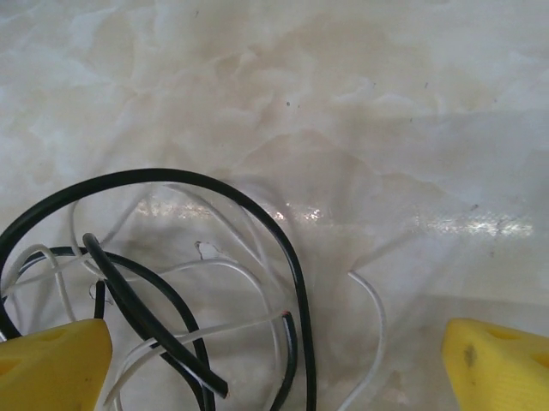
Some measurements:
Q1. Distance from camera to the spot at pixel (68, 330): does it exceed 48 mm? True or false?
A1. True

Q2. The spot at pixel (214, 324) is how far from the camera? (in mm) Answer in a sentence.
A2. Looking through the camera, the spot at pixel (214, 324) is about 123 mm away.

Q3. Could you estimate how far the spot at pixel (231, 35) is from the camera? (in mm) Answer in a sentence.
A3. In camera coordinates, the spot at pixel (231, 35) has a depth of 119 mm.

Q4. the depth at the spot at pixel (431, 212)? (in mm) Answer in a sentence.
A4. Seen from the camera, the spot at pixel (431, 212) lies at a depth of 105 mm.

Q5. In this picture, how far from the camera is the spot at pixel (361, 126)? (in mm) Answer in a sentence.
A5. In camera coordinates, the spot at pixel (361, 126) has a depth of 109 mm.

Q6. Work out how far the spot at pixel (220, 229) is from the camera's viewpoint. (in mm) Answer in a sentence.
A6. In this image, the depth of the spot at pixel (220, 229) is roughly 121 mm.

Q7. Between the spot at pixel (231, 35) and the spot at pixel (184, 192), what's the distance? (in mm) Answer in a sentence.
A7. The segment joining the spot at pixel (231, 35) and the spot at pixel (184, 192) has a length of 59 mm.

